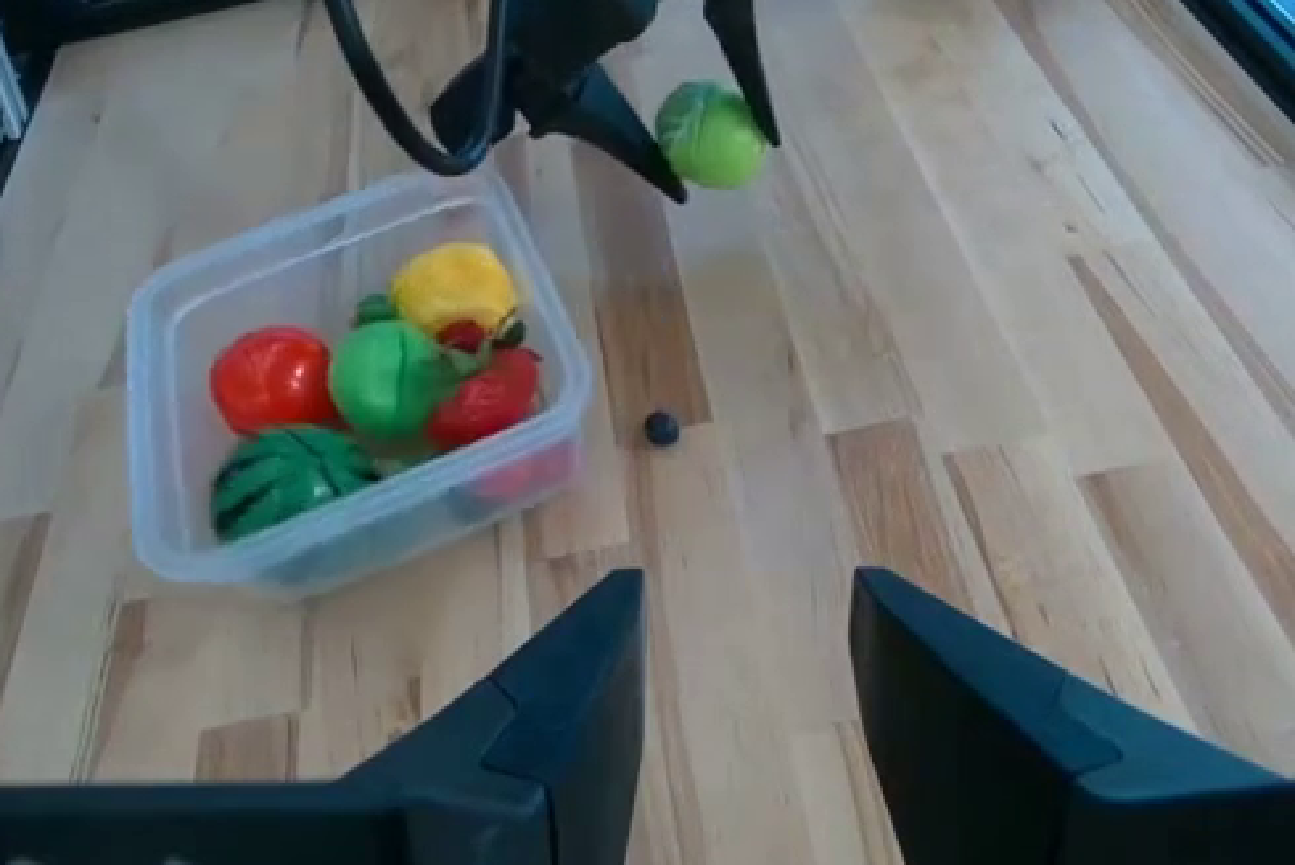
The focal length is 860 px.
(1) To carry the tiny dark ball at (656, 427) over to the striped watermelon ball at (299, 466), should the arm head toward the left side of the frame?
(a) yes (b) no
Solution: a
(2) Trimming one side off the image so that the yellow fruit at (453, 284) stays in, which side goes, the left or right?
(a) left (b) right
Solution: b
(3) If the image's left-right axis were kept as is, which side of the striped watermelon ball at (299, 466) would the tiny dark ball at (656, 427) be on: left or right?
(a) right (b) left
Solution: a
